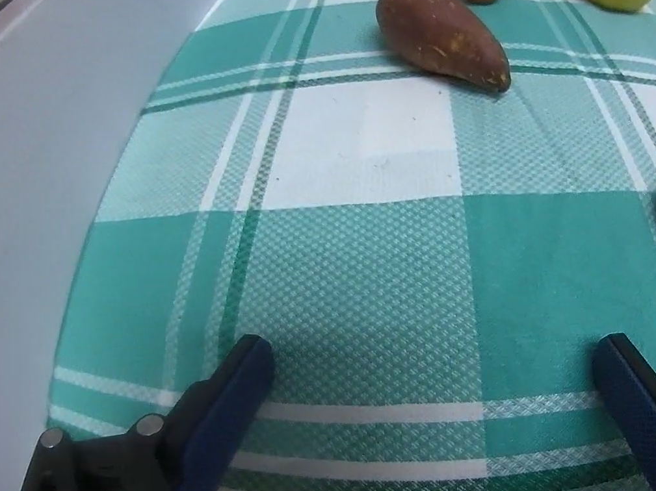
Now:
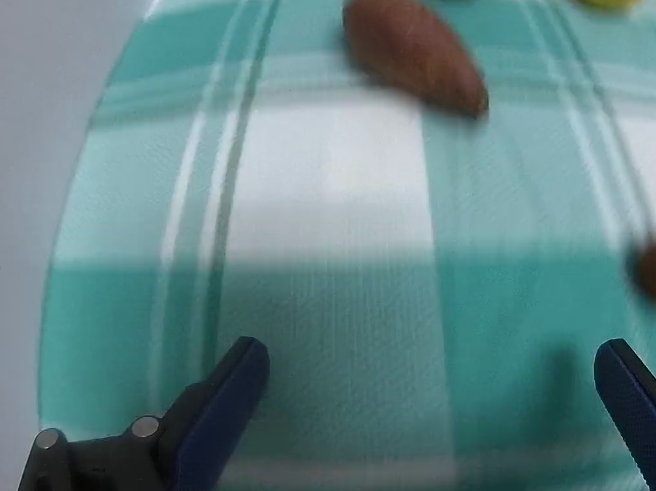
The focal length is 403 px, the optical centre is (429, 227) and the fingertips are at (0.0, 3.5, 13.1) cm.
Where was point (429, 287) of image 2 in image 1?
[457, 230]
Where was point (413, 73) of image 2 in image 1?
[439, 56]
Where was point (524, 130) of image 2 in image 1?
[549, 105]
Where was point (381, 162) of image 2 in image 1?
[412, 131]
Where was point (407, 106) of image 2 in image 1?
[437, 87]
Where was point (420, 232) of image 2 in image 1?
[449, 185]
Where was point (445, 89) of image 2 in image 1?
[469, 66]
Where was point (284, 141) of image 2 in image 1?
[321, 120]
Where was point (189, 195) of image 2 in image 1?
[231, 163]
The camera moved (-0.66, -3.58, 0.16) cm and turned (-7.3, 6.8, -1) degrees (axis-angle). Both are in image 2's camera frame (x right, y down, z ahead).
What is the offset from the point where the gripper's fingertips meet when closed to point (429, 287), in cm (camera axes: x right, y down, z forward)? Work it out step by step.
Match in image 1: (457, 230)
Lens distortion: small
Corrected for the turn = (457, 230) rotated by (7.3, -6.8, 1) degrees = (409, 178)
Shift in y = 178 - 287 = -109 px
Pixels from centre = 178 - 227 = -49 px
Depth = (focal length * move down - pixels from centre * move ahead) / shift = (403 * (-3.58) - (-49) * 0.16) / (-109) = (-1442.74 - (-7.84)) / (-109) = -1434.9 / (-109) = 13.2 cm
Right of the camera = (x - centre x) * depth / focal length = (429 - 429) * 13.2 / 403 = 0.0 cm
Down from the camera = (y - centre y) * depth / focal length = (287 - 227) * 13.2 / 403 = 2.0 cm
Offset = (right, down, depth) - fingertips = (0.0, 2.0, 13.2) - (0.0, 3.5, 13.1) = (0.0, -1.5, 0.1) cm
Is that point where the fingertips would close? maybe
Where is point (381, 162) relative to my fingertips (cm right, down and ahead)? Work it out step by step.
Match in image 1: (412, 131)
Lens distortion: small
Corrected for the turn = (412, 131) rotated by (7.3, -6.8, 1) degrees = (364, 72)
Shift in y = 72 - 162 = -90 px
Pixels from centre = 72 - 227 = -155 px
Depth = (focal length * move down - pixels from centre * move ahead) / shift = (403 * (-3.58) - (-155) * 0.16) / (-90) = (-1442.74 - (-24.8)) / (-90) = -1417.94 / (-90) = 15.8 cm
Right of the camera = (x - centre x) * depth / focal length = (381 - 429) * 15.8 / 403 = -1.9 cm
Down from the camera = (y - centre y) * depth / focal length = (162 - 227) * 15.8 / 403 = -2.5 cm
Offset = (right, down, depth) - fingertips = (-1.9, -2.5, 15.8) - (0.0, 3.5, 13.1) = (-1.9, -6.0, 2.7) cm
Is that point where the fingertips would close? no
